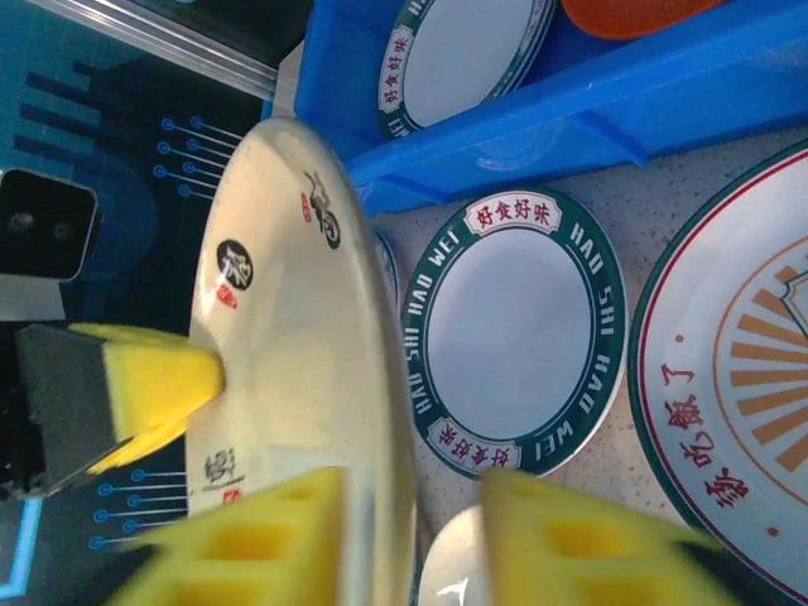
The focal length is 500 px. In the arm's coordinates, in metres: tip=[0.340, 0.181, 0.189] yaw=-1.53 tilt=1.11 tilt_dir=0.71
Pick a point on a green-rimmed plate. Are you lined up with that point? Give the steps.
Green-rimmed plate: pixel (514, 306)
Going straight down, the gripper lands at: (751, 477)
Error right in the picture: about -0.112 m
Error up in the picture: about 0.102 m
Picture right, in the arm's axes = (cos(yaw), sin(yaw)) = (cos(-1.53), sin(-1.53)) = (0.041, -0.999)
Picture up, in the arm's axes = (-sin(yaw), cos(yaw)) = (0.999, 0.041)
Move = error right * picture right + error up * picture up = -0.112 * (0.041, -0.999) + 0.102 * (0.999, 0.041) = (0.097, 0.116) m
New position = tip + move = (0.340, 0.181) + (0.097, 0.116) = (0.437, 0.297) m
Length of the move = sqrt(0.097^2 + 0.116^2) = 0.151 m
Lined up (within 0.02 m)? 0.151 >= 0.02, so no
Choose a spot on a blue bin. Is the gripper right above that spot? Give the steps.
Blue bin: pixel (615, 123)
Going straight down, the gripper lands at: (751, 477)
Error right in the picture: about -0.004 m
Error up in the picture: about 0.143 m
Picture right, in the arm's axes = (cos(yaw), sin(yaw)) = (cos(-1.53), sin(-1.53)) = (0.041, -0.999)
Picture up, in the arm's axes = (-sin(yaw), cos(yaw)) = (0.999, 0.041)
Move = error right * picture right + error up * picture up = -0.004 * (0.041, -0.999) + 0.143 * (0.999, 0.041) = (0.143, 0.010) m
New position = tip + move = (0.340, 0.181) + (0.143, 0.010) = (0.483, 0.191) m
Length of the move = sqrt(0.143^2 + 0.010^2) = 0.143 m
Lined up (within 0.02 m)? 0.143 >= 0.02, so no
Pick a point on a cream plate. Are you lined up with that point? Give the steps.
Cream plate: pixel (720, 344)
Going straight down, the gripper lands at: (751, 477)
Error right in the picture: about -0.002 m
Error up in the picture: about 0.055 m
Picture right, in the arm's axes = (cos(yaw), sin(yaw)) = (cos(-1.53), sin(-1.53)) = (0.041, -0.999)
Picture up, in the arm's axes = (-sin(yaw), cos(yaw)) = (0.999, 0.041)
Move = error right * picture right + error up * picture up = -0.002 * (0.041, -0.999) + 0.055 * (0.999, 0.041) = (0.055, 0.004) m
New position = tip + move = (0.340, 0.181) + (0.055, 0.004) = (0.395, 0.185) m
Length of the move = sqrt(0.055^2 + 0.004^2) = 0.055 m
Lined up (within 0.02 m)? 0.055 >= 0.02, so no
